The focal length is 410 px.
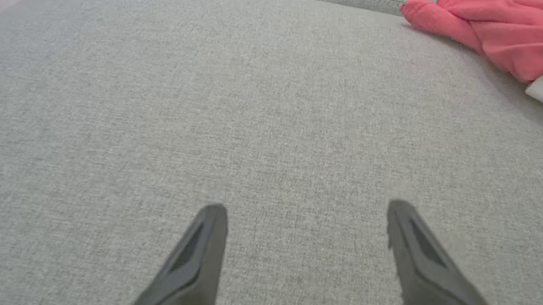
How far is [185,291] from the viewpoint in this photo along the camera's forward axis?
0.257 ft

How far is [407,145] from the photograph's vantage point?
0.230m

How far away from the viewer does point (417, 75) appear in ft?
0.960

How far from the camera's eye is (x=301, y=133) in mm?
229

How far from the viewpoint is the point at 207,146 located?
21.5 cm

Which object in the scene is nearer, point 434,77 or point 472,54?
point 434,77

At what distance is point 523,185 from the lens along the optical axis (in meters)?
0.213

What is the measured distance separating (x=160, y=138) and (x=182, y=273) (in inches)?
5.67

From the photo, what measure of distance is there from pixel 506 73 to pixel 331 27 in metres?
0.147

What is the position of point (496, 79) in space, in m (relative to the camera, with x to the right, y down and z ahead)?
(0.173, -0.057, 0.302)

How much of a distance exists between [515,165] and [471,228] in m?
0.065

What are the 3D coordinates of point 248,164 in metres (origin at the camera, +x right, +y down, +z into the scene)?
(-0.011, 0.006, 0.208)

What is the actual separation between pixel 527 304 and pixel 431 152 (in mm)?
94

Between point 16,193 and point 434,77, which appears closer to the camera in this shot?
point 16,193

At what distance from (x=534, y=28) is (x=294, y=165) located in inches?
7.67

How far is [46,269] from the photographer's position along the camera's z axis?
0.526 feet

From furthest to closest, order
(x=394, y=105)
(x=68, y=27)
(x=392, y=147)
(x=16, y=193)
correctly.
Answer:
(x=68, y=27) → (x=394, y=105) → (x=392, y=147) → (x=16, y=193)

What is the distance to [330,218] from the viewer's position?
0.613 feet

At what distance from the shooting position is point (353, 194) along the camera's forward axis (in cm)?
19.9

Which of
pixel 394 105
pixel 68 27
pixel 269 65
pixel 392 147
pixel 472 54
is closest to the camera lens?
pixel 392 147

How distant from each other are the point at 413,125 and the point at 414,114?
0.044 ft

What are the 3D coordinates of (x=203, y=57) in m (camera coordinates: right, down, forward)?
(-0.045, -0.063, 0.281)

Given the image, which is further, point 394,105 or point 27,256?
point 394,105
